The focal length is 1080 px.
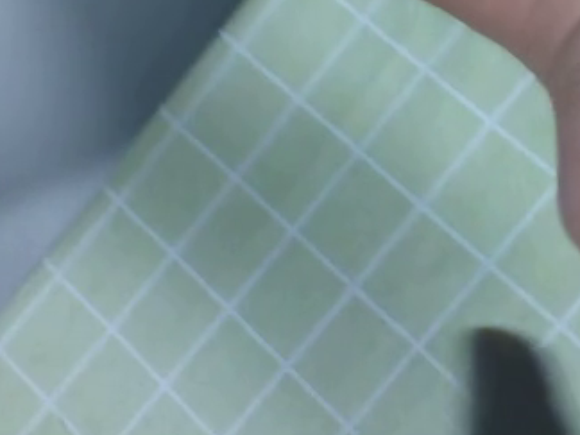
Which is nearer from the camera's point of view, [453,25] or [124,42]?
[453,25]

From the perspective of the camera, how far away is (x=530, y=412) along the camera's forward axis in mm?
468

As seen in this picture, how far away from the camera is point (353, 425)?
49.7 centimetres

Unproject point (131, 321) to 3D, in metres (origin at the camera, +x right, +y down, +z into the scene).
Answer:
(-0.079, 0.052, 0.547)

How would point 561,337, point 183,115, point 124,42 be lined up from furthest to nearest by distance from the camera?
1. point 124,42
2. point 183,115
3. point 561,337

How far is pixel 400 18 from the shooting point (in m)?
0.516

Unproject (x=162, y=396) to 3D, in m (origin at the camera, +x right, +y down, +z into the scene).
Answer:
(-0.062, 0.088, 0.535)

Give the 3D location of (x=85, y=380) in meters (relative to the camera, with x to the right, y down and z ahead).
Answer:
(-0.103, 0.082, 0.552)

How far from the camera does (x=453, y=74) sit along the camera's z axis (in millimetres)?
503

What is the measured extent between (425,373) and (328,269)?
6.7 cm

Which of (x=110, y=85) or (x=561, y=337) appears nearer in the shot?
(x=561, y=337)

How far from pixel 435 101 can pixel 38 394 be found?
0.250 meters

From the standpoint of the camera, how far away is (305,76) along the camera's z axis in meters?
0.530

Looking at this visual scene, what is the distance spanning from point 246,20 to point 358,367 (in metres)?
0.183

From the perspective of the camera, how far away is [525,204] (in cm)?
48.2

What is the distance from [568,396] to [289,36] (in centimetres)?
21.7

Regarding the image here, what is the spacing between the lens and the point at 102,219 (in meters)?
0.561

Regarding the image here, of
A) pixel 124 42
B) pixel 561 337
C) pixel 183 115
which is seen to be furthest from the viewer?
pixel 124 42

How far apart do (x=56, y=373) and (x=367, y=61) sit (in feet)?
0.731

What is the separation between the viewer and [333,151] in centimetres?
51.9

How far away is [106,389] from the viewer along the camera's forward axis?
21.52 inches

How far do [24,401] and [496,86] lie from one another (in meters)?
0.285

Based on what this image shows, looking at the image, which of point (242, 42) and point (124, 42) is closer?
point (242, 42)
